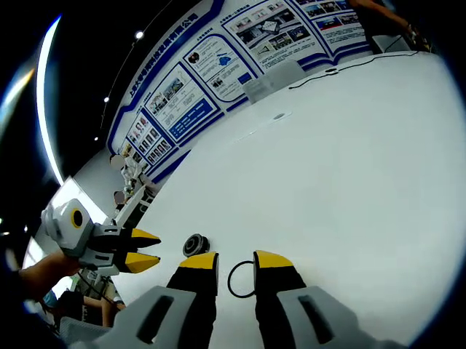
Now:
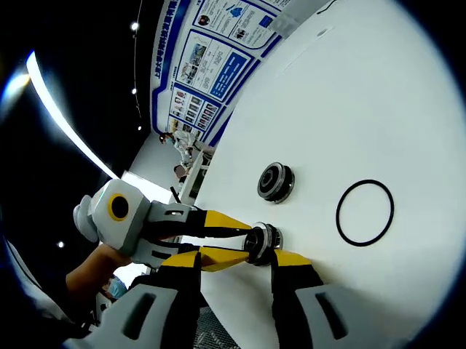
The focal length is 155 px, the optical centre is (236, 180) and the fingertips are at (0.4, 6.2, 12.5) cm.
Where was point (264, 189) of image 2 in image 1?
[187, 251]
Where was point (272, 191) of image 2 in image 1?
[192, 253]
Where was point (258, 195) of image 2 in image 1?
[182, 253]
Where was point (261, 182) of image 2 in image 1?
[185, 246]
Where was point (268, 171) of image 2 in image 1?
[191, 239]
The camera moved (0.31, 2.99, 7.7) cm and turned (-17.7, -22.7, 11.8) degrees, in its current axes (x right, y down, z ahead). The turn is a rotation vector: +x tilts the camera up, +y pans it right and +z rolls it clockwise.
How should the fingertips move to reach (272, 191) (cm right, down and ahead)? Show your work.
In image 1: (192, 253)
Lens distortion: too large to triangulate
Depth by eye ≈ 14.9 cm
Right of the camera = (x − centre x) × depth ÷ focal length = (272 − 236) × 14.9 ÷ 155 = 3.5 cm
Down from the camera = (y − centre y) × depth ÷ focal length = (191 − 180) × 14.9 ÷ 155 = 1.1 cm
Offset = (right, down, depth) − fingertips = (3.5, 1.1, 14.9) − (0.4, 6.2, 12.5) = (3.1, -5.1, 2.4) cm
Between the fingers? no
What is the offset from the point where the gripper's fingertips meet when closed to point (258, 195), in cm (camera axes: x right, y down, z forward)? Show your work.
In image 1: (182, 253)
Lens distortion: too large to triangulate
Depth by eye ≈ 20.9 cm
Right of the camera = (x − centre x) × depth ÷ focal length = (258 − 236) × 20.9 ÷ 155 = 3.0 cm
Down from the camera = (y − centre y) × depth ÷ focal length = (195 − 180) × 20.9 ÷ 155 = 2.0 cm
Offset = (right, down, depth) − fingertips = (3.0, 2.0, 20.9) − (0.4, 6.2, 12.5) = (2.6, -4.2, 8.4) cm
Between the fingers? no
